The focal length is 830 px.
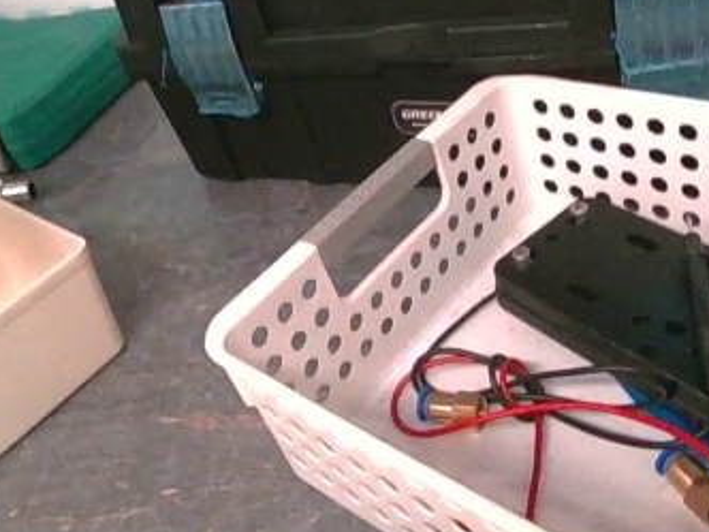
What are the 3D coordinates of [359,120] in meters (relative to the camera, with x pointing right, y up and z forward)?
(0.003, 0.082, 0.463)

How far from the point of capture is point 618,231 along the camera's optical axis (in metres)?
0.376

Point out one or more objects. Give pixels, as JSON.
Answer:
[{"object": "basket", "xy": [381, 225]}]

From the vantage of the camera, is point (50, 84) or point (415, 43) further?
point (50, 84)

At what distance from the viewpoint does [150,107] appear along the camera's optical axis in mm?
678

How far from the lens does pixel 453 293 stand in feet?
1.350

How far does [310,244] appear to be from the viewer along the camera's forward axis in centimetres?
34.2

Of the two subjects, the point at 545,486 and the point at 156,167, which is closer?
the point at 545,486

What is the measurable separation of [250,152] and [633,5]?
0.849 feet

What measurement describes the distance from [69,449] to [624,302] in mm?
267

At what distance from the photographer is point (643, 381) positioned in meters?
0.326

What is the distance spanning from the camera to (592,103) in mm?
376

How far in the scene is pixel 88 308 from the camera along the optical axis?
1.393ft

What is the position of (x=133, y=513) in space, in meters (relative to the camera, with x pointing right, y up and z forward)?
(-0.096, -0.106, 0.371)

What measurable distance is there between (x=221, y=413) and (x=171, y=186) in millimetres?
219

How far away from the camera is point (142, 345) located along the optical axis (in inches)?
17.90

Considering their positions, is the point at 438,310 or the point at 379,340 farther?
the point at 438,310

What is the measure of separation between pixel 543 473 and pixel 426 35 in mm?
210
